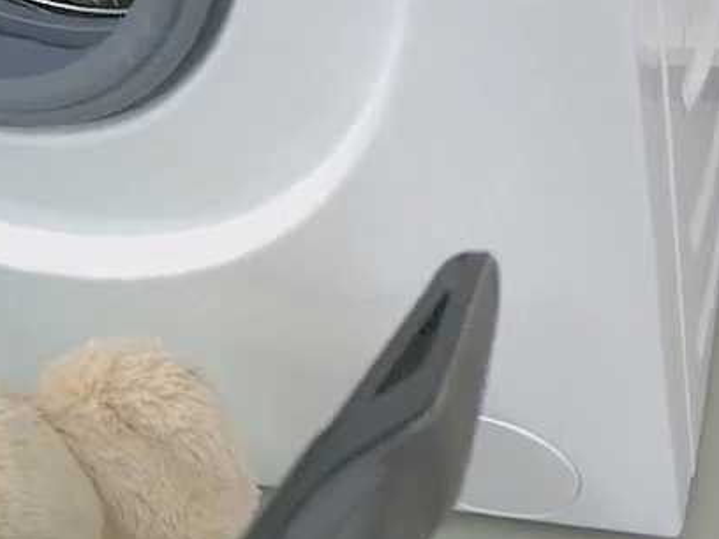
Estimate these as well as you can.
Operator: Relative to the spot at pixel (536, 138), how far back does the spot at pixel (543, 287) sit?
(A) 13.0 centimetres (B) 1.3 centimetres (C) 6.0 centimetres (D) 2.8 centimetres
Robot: C
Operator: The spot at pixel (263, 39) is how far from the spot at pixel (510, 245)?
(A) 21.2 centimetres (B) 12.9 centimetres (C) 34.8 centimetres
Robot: B
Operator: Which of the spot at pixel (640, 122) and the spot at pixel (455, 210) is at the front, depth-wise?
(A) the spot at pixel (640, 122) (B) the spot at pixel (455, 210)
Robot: A
